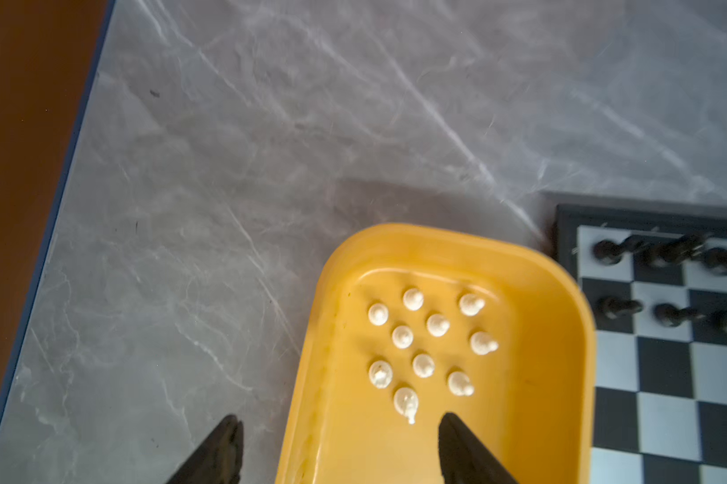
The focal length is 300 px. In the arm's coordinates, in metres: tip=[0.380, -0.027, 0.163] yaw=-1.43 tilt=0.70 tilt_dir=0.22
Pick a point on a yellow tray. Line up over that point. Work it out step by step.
Yellow tray: at (359, 470)
Where the gripper would land: (350, 376)
Error right in the picture ≈ 0.005 m
Error up in the picture ≈ -0.062 m
Picture right, in the arm's axes = (cos(yaw), sin(yaw)) = (cos(-1.43), sin(-1.43)) = (0.140, -0.990)
Picture up, in the arm's axes = (-sin(yaw), cos(yaw)) = (0.990, 0.140)
Move = error right · picture right + error up · picture up = 0.005 · (0.140, -0.990) + (-0.062) · (0.990, 0.140) = (-0.061, -0.014) m
New position = tip + move = (0.380, -0.027) + (-0.061, -0.014) = (0.319, -0.041) m
Distance to move = √((-0.061)² + (-0.014)²) = 0.063 m
Lined up before moving (within 0.02 m)? 0.063 ≥ 0.02, so no
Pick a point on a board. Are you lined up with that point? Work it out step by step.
Board: at (685, 439)
Where the gripper would land: (350, 376)
Error right in the picture ≈ 0.221 m
Error up in the picture ≈ -0.033 m
Picture right, in the arm's axes = (cos(yaw), sin(yaw)) = (cos(-1.43), sin(-1.43)) = (0.140, -0.990)
Picture up, in the arm's axes = (-sin(yaw), cos(yaw)) = (0.990, 0.140)
Move = error right · picture right + error up · picture up = 0.221 · (0.140, -0.990) + (-0.033) · (0.990, 0.140) = (-0.002, -0.223) m
New position = tip + move = (0.380, -0.027) + (-0.002, -0.223) = (0.378, -0.250) m
Distance to move = √((-0.002)² + (-0.223)²) = 0.223 m
Lined up (within 0.02 m)? 0.223 ≥ 0.02, so no
